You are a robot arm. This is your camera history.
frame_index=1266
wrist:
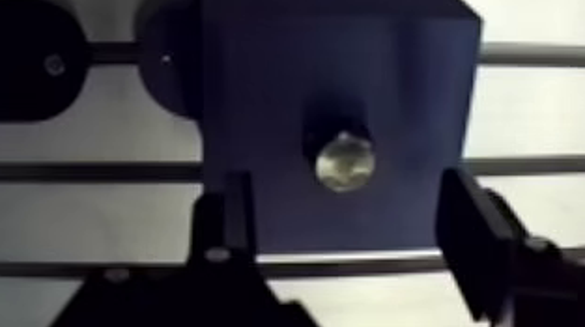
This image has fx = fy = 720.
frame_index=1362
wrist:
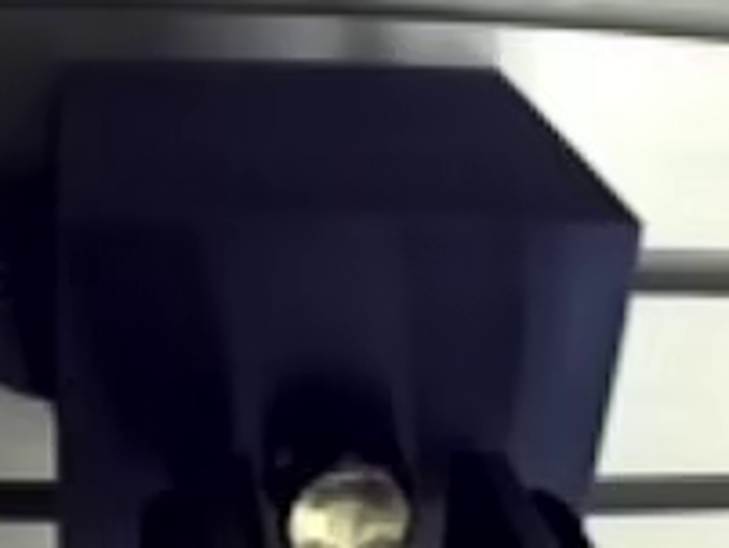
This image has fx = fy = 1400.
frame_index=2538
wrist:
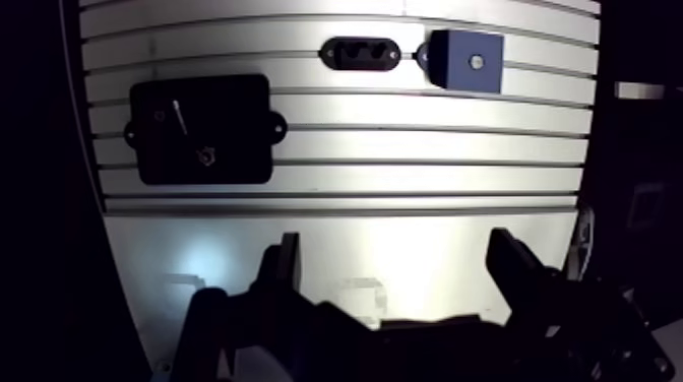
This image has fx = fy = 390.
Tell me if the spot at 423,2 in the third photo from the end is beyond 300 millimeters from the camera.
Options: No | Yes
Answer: No
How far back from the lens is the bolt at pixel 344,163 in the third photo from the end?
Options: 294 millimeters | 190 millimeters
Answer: 190 millimeters
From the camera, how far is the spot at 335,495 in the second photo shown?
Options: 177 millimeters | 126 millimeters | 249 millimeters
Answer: 177 millimeters
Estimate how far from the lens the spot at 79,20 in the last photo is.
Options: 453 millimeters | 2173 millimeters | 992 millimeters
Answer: 453 millimeters
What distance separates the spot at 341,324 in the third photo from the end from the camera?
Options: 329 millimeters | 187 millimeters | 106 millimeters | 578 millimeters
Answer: 329 millimeters
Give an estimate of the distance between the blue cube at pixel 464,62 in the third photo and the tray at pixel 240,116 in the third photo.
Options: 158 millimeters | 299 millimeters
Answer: 299 millimeters
